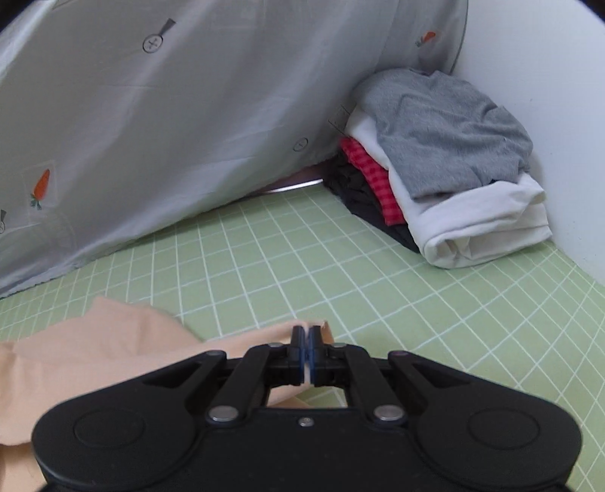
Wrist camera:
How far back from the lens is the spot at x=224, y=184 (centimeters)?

Estimated at 38.9 cm.

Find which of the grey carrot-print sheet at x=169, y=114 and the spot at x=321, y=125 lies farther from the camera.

That's the spot at x=321, y=125.

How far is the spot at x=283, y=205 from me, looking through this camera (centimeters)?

I'd say 45.4 cm.

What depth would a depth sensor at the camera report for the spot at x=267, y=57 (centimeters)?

Roughly 30.2 cm.

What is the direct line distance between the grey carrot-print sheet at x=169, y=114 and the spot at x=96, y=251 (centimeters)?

Just about 25.1 cm.

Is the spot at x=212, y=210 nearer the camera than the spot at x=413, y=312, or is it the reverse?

Closer: the spot at x=413, y=312

